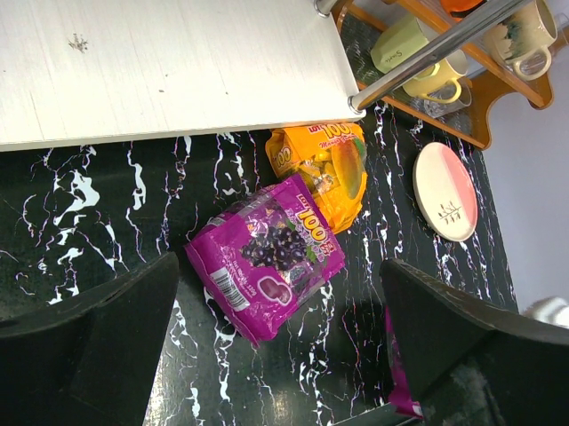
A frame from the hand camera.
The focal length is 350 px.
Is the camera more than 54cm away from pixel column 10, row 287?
nope
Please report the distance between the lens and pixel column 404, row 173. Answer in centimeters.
65.4
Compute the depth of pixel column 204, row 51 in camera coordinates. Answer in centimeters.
38.7
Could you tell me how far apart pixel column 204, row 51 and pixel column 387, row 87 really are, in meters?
0.240
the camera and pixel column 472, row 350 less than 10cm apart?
yep
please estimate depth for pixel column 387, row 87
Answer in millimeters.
464
